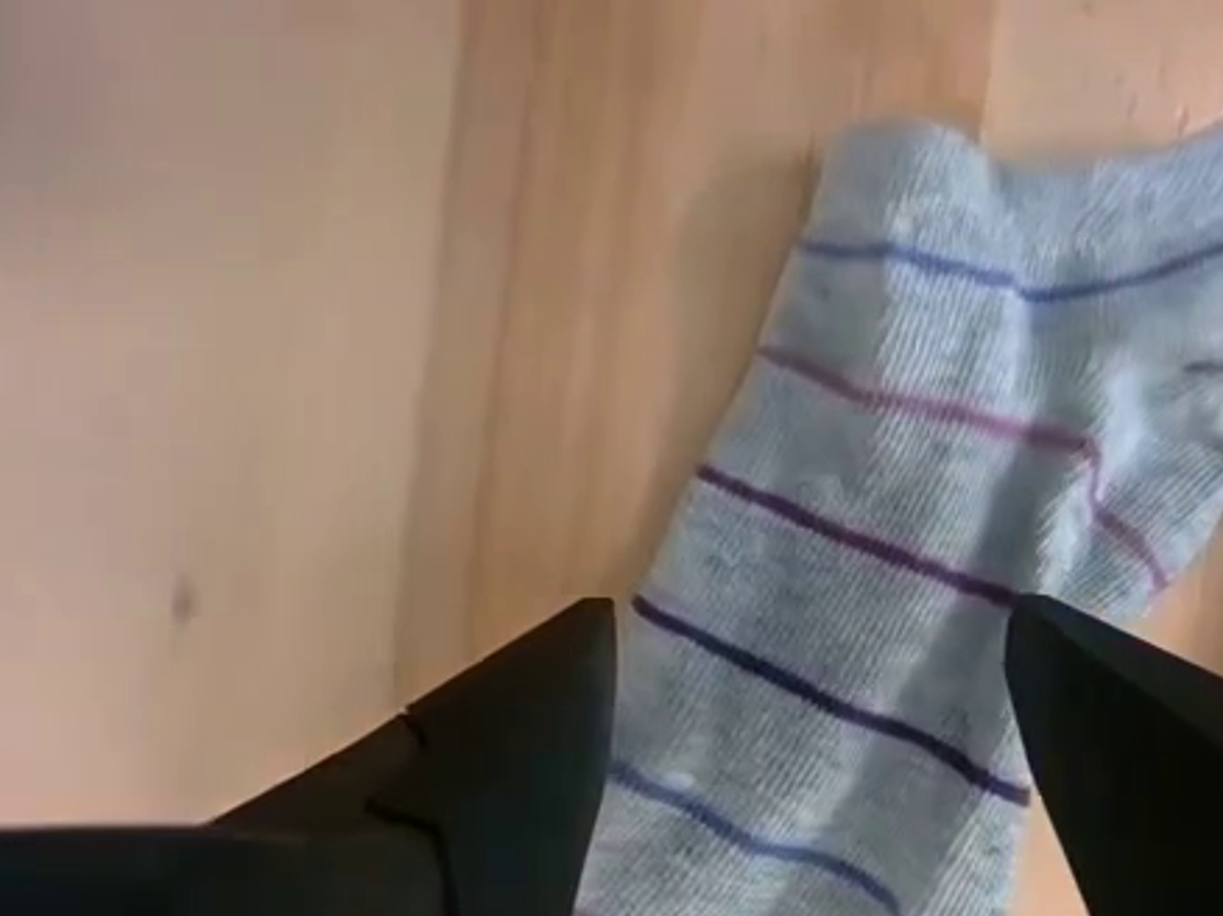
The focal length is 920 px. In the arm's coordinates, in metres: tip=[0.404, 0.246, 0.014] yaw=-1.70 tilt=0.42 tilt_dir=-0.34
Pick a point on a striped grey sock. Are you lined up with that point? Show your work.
Striped grey sock: at (934, 523)
Going straight down, the gripper lands at: (825, 640)
Error right in the picture: about 0.013 m
Error up in the picture: about 0.015 m
Picture right, in the arm's axes = (cos(yaw), sin(yaw)) = (cos(-1.70), sin(-1.70)) = (-0.129, -0.992)
Picture up, in the arm's axes = (-sin(yaw), cos(yaw)) = (0.992, -0.129)
Move = error right * picture right + error up * picture up = 0.013 * (-0.129, -0.992) + 0.015 * (0.992, -0.129) = (0.013, -0.015) m
New position = tip + move = (0.404, 0.246) + (0.013, -0.015) = (0.417, 0.231) m
Distance to move = sqrt(0.013^2 + (-0.015)^2) = 0.01985 m
Lined up (within 0.02 m)? 0.01985 < 0.02, so yes
